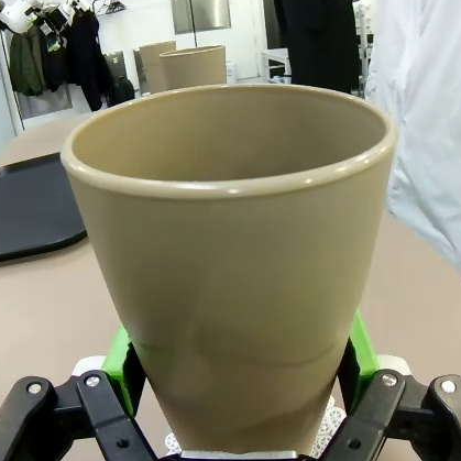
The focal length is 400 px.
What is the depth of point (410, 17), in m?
0.529
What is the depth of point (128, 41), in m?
3.848
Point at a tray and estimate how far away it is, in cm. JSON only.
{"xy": [18, 211], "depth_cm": 49.0}
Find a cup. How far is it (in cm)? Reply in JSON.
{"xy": [197, 66], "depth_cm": 46.2}
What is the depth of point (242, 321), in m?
0.075
